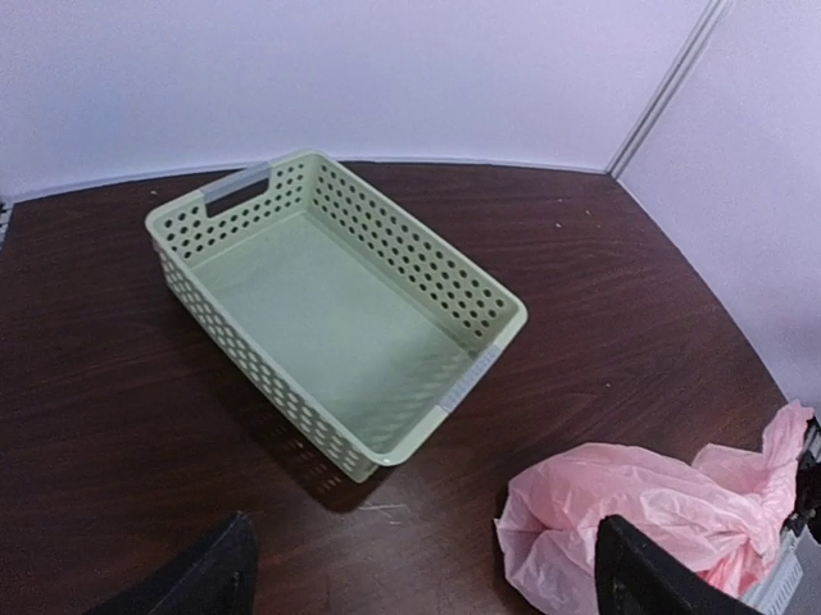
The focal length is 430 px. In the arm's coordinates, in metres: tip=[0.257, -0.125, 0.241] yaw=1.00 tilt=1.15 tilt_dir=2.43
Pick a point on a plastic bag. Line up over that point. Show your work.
Plastic bag: pixel (716, 511)
Going straight down, the gripper lands at: (330, 593)
Gap right in the picture ≈ 0.226 m
Gap up in the picture ≈ 0.027 m
Picture right, in the arm's axes = (cos(yaw), sin(yaw)) = (cos(1.00), sin(1.00)) = (0.540, 0.841)
Picture up, in the arm's axes = (-sin(yaw), cos(yaw)) = (-0.841, 0.540)
Move = gap right * picture right + gap up * picture up = 0.226 * (0.540, 0.841) + 0.027 * (-0.841, 0.540) = (0.099, 0.205) m
Goal = tip + move = (0.257, -0.125) + (0.099, 0.205) = (0.356, 0.080) m
Distance to move = sqrt(0.099^2 + 0.205^2) = 0.228 m
Lined up before the move (within 0.02 m)? 0.228 >= 0.02, so no
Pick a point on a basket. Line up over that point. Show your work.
Basket: pixel (357, 319)
Going straight down, the gripper lands at: (330, 593)
Gap right in the picture ≈ -0.001 m
Gap up in the picture ≈ 0.251 m
Picture right, in the arm's axes = (cos(yaw), sin(yaw)) = (cos(1.00), sin(1.00)) = (0.540, 0.841)
Picture up, in the arm's axes = (-sin(yaw), cos(yaw)) = (-0.841, 0.540)
Move = gap right * picture right + gap up * picture up = -0.001 * (0.540, 0.841) + 0.251 * (-0.841, 0.540) = (-0.212, 0.135) m
Goal = tip + move = (0.257, -0.125) + (-0.212, 0.135) = (0.045, 0.010) m
Distance to move = sqrt((-0.212)^2 + 0.135^2) = 0.251 m
Lined up before the move (within 0.02 m)? 0.251 >= 0.02, so no
